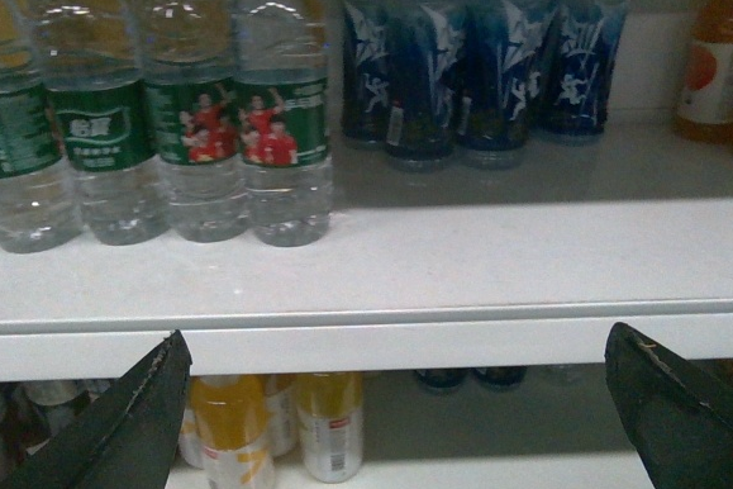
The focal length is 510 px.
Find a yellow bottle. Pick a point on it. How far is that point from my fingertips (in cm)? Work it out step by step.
Where the fingertips would meet: pixel (391, 359), depth: about 10.0 cm
Yellow bottle: pixel (228, 402), depth: about 43.8 cm
Forward = object depth - fingertip depth = 43.8 - 10.0 = 33.8 cm
Right of the fingertips: about -11.1 cm
Down from the fingertips: about 11.4 cm
Straight-line distance = sqrt(forward^2 + right^2 + down^2) = sqrt(33.8^2 + (-11.1)^2 + 11.4^2) = 37.4 cm
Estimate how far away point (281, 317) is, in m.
0.307
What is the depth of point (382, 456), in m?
0.562
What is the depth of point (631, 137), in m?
0.552
